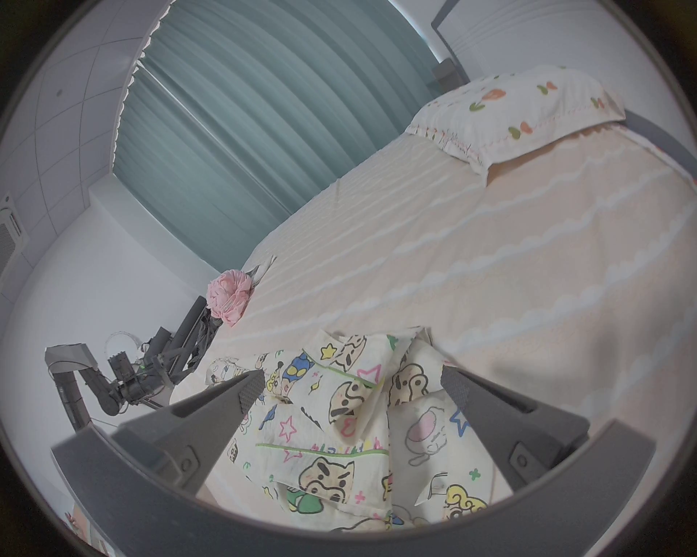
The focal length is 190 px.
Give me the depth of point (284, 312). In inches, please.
15.6 inches
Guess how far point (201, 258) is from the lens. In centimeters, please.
229.4 centimeters
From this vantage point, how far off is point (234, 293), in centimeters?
64.4 centimeters
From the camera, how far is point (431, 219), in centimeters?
26.8 centimeters
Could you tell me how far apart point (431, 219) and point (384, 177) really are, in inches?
13.9 inches
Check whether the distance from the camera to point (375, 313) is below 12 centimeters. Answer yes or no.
no
